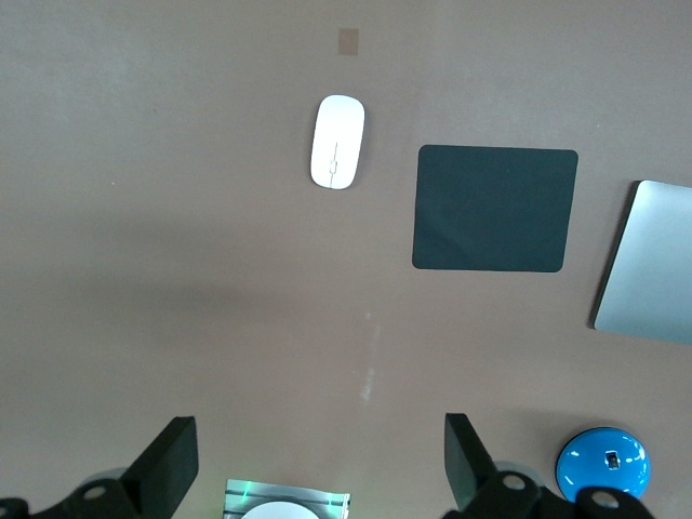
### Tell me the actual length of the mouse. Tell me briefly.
Probably 11.4 cm.

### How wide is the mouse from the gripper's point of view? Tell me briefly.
Looks like 5.8 cm.

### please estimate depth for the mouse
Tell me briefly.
Somewhere near 51.1 cm.

